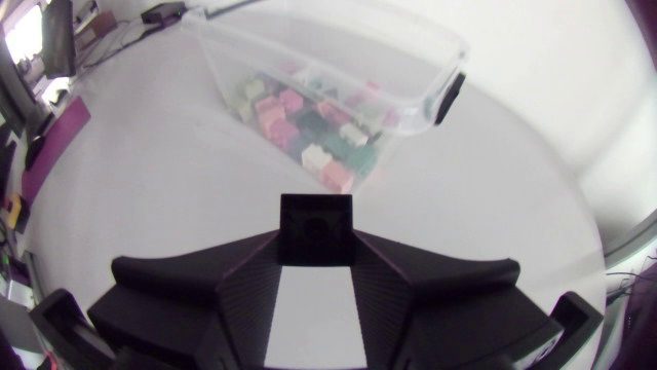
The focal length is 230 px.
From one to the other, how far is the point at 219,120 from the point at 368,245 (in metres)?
0.334

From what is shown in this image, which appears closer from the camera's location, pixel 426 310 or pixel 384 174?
pixel 426 310

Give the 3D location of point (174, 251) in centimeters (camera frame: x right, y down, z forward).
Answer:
(-17.2, 9.3, 22.7)

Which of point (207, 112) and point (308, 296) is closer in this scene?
point (308, 296)

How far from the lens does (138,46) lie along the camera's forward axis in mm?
526

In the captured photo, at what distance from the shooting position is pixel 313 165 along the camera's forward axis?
0.265 m

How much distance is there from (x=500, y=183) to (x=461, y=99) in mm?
204

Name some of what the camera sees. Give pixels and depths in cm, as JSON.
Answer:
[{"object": "container", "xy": [339, 26], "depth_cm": 27.4}]

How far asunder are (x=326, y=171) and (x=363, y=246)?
0.185m

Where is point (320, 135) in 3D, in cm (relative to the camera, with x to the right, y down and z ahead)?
(0.1, -3.5, 21.5)

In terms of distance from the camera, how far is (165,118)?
339 mm

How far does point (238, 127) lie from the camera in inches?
12.96

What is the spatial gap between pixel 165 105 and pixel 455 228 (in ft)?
1.687

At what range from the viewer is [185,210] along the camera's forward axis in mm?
256

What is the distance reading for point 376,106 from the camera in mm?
115

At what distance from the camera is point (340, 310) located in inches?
8.20

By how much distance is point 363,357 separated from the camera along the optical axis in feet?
0.593
